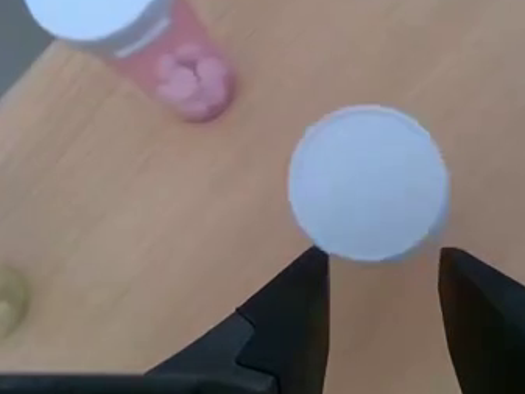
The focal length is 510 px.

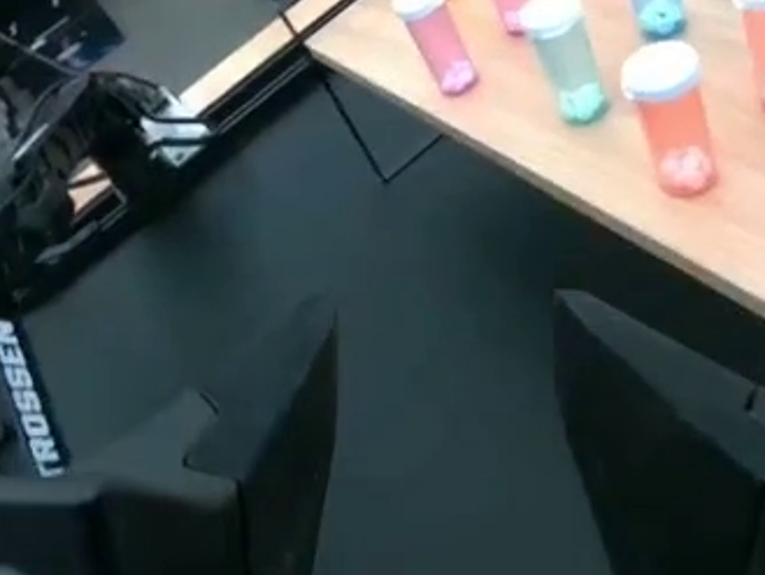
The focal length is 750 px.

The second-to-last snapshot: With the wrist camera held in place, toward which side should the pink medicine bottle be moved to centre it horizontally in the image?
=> right
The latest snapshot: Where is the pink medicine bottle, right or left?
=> right
